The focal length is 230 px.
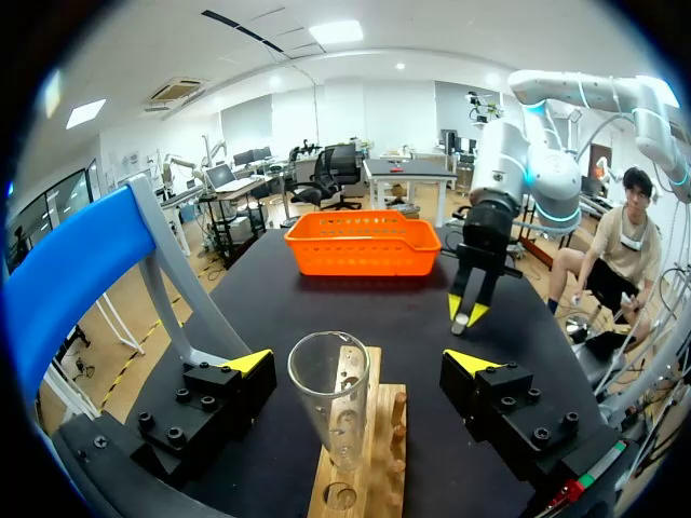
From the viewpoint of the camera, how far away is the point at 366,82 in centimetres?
369.5

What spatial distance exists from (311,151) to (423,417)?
15.172 ft

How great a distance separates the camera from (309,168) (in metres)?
3.443

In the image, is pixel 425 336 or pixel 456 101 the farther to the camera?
pixel 456 101

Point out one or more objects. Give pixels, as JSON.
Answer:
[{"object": "glass test tube", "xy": [332, 394]}]

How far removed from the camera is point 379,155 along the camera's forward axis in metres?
4.582

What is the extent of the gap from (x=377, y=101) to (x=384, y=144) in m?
1.007

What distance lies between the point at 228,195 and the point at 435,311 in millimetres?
1827

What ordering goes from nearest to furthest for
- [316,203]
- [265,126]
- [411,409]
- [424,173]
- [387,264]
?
[411,409], [387,264], [424,173], [316,203], [265,126]

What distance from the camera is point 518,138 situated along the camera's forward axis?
28.1cm

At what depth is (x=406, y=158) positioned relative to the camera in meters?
2.952

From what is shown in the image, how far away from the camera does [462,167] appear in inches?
148.48

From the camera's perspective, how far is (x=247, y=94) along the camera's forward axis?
3.541 metres

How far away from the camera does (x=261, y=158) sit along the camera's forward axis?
4.760 m

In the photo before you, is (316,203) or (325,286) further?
(316,203)

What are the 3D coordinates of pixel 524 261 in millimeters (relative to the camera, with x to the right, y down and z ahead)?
(1676, -81, 1847)

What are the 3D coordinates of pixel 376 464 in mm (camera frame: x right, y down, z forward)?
(19, 184, 157)

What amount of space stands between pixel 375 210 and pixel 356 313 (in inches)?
10.03
